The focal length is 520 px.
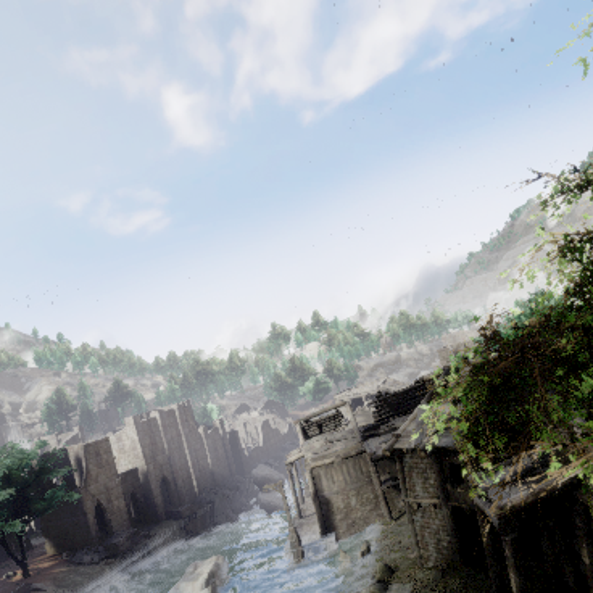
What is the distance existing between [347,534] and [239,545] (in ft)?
39.1

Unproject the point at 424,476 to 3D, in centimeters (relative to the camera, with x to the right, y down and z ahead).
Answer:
(624, 916, 2455)

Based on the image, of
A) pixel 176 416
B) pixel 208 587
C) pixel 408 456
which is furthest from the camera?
pixel 176 416

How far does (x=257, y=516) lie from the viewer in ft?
179

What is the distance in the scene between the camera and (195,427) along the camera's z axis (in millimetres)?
70093

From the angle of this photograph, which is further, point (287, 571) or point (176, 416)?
point (176, 416)

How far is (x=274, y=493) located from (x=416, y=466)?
44597mm

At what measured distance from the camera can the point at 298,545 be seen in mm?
37095

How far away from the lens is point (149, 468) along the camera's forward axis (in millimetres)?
57738

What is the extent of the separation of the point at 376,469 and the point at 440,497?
1442cm

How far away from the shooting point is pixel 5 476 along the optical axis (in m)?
41.6

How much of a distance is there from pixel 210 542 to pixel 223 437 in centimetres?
2810

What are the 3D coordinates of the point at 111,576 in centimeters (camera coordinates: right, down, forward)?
(-1588, 2451, 4068)

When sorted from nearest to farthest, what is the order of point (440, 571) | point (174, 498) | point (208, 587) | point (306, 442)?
point (440, 571), point (208, 587), point (306, 442), point (174, 498)

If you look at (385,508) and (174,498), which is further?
(174,498)

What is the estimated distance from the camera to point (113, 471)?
5227cm

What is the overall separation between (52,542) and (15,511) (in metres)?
8.81

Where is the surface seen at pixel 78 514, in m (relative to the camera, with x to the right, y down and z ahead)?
(-21.43, 21.97, 47.03)

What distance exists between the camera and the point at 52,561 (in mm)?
44540

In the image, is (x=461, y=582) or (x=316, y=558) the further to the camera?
(x=316, y=558)

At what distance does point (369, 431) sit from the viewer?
46312 millimetres

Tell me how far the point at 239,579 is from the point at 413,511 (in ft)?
49.8

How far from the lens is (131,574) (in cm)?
4086
